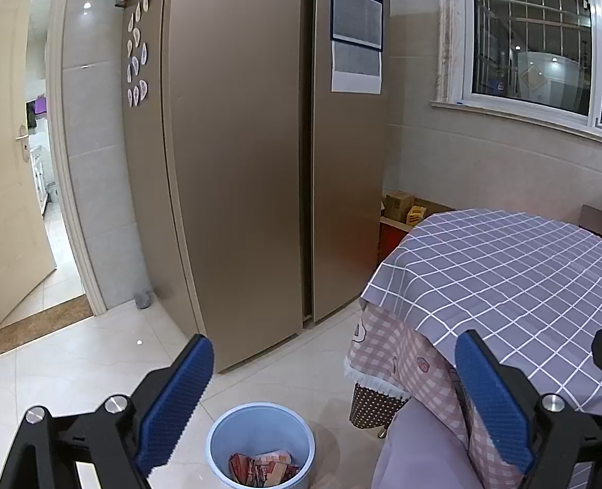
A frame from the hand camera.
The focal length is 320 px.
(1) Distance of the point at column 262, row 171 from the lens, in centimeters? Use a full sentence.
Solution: Measured from the camera, the point at column 262, row 171 is 94.3 centimeters away.
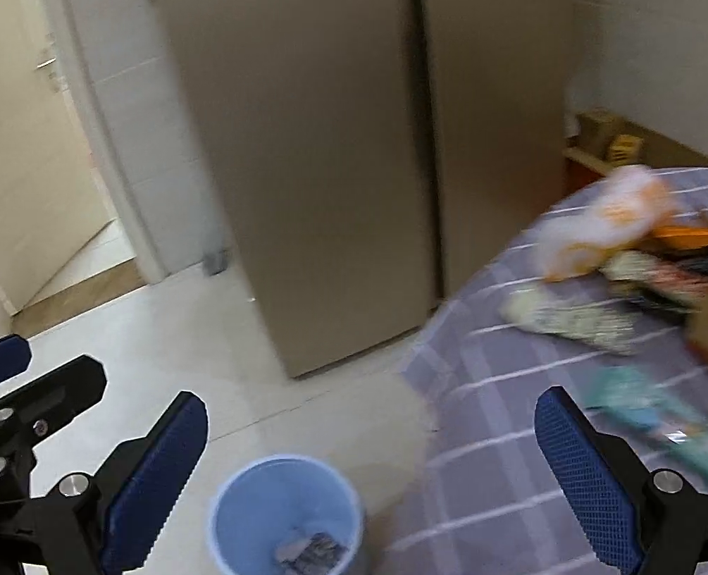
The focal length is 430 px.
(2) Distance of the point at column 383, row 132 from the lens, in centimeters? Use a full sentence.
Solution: Measured from the camera, the point at column 383, row 132 is 80.2 centimeters away.
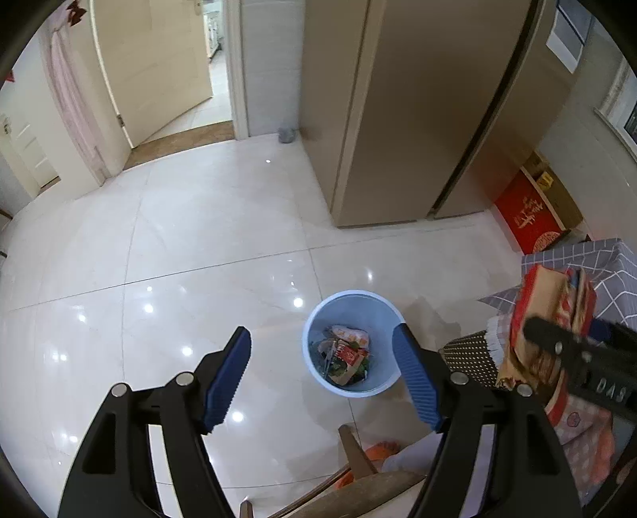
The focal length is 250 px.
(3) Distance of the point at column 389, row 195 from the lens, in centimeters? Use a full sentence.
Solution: Measured from the camera, the point at column 389, row 195 is 81.6 centimeters away.
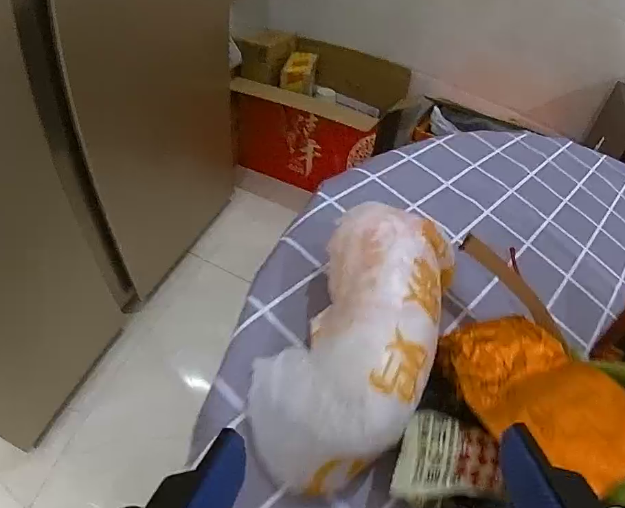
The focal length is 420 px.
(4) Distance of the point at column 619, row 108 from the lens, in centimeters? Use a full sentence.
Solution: Measured from the camera, the point at column 619, row 108 is 67.9 centimeters away.
